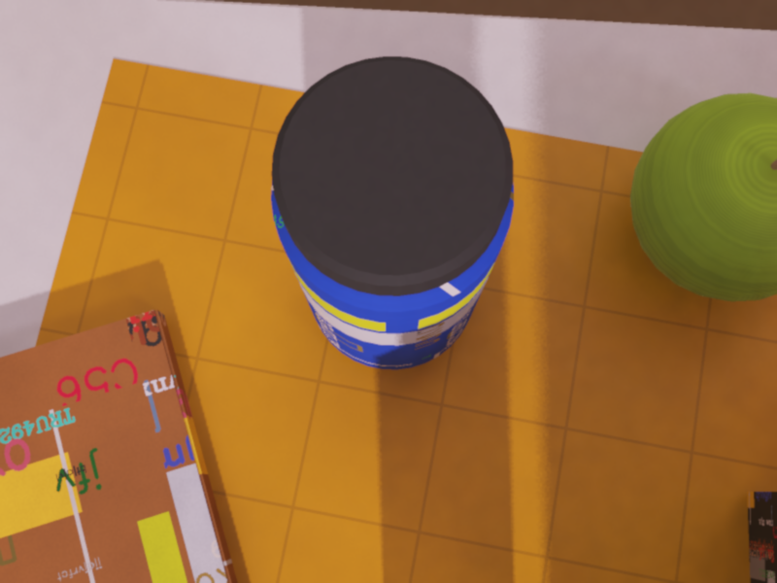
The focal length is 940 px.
farther item, the surface at (71, 459) vs the jar @ (392, 205) - the surface at (71, 459)
measured depth of the surface at (269, 169) - 0.354 meters
viewer distance to the surface at (707, 305) - 0.342 meters
